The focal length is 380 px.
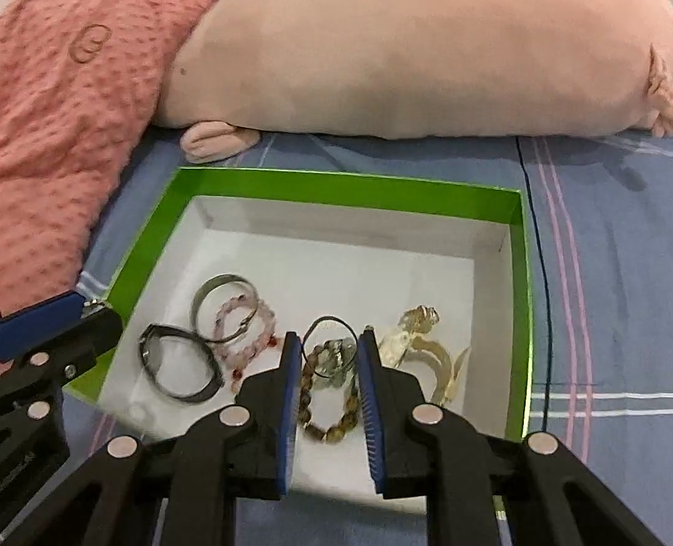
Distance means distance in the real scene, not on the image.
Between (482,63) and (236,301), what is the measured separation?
0.964ft

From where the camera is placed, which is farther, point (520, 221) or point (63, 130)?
point (63, 130)

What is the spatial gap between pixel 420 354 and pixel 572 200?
0.715 feet

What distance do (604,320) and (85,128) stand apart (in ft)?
1.756

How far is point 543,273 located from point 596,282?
5.2 centimetres

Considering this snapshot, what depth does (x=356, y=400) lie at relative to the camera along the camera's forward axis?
24.2 cm

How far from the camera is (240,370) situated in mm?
270

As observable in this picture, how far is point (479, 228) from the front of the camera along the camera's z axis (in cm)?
27.5

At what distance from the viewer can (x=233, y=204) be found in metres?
0.323

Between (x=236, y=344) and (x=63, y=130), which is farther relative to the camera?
(x=63, y=130)

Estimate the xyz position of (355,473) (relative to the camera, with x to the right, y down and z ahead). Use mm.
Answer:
(12, 132, 224)

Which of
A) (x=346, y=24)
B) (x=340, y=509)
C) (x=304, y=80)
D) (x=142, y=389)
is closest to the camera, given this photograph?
(x=340, y=509)

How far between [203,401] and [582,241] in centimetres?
34.3

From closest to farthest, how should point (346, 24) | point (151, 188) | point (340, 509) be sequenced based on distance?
point (340, 509) → point (346, 24) → point (151, 188)

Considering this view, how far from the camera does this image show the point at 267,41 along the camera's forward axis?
327 mm

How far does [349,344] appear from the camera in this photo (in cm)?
26.1

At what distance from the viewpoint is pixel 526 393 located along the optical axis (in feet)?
0.557

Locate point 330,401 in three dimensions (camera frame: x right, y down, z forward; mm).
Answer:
(-4, 89, 253)

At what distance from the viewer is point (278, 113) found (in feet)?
1.196

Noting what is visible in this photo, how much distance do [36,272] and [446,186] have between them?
1.213 ft

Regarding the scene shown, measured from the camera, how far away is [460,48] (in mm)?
275

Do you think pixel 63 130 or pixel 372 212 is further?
pixel 63 130

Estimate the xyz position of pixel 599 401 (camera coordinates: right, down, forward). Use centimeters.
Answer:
(19.2, 9.8, 21.8)
